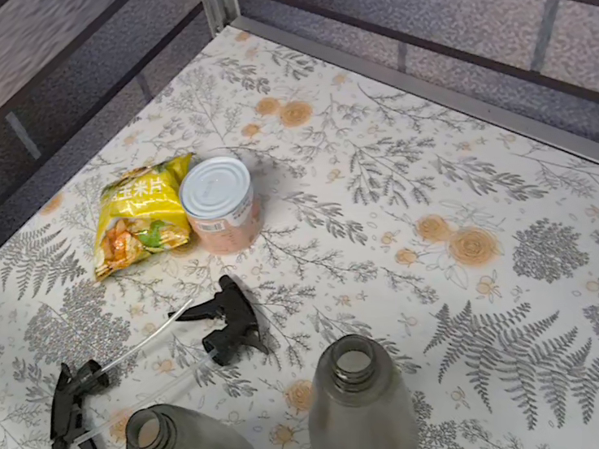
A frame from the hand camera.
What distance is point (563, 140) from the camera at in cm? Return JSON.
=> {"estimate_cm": 61.5}
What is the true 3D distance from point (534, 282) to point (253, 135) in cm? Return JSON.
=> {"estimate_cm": 33.4}
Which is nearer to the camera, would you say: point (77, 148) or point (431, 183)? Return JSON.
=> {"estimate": "point (431, 183)"}
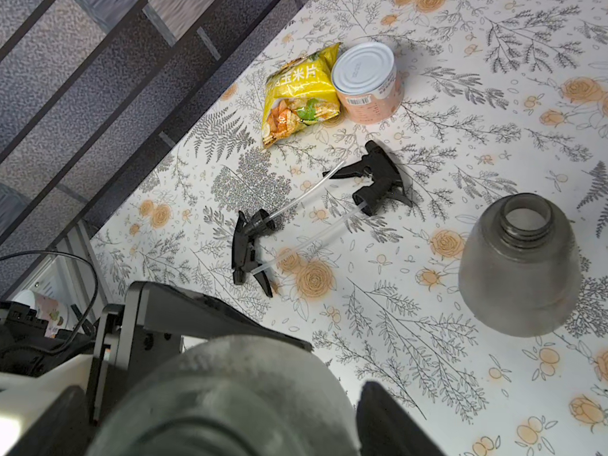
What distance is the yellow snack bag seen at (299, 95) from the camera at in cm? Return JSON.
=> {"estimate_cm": 52.3}
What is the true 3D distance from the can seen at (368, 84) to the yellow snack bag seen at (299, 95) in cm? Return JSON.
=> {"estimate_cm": 9.6}
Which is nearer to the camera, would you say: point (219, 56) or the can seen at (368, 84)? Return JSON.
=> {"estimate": "can seen at (368, 84)"}
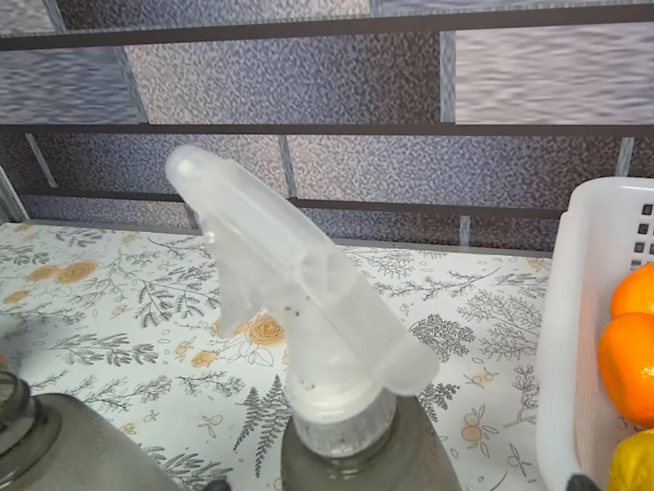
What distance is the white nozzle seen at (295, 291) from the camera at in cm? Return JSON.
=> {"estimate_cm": 10.9}
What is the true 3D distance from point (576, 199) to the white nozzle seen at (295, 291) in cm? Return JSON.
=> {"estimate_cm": 25.8}
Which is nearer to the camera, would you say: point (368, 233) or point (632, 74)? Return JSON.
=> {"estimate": "point (632, 74)"}
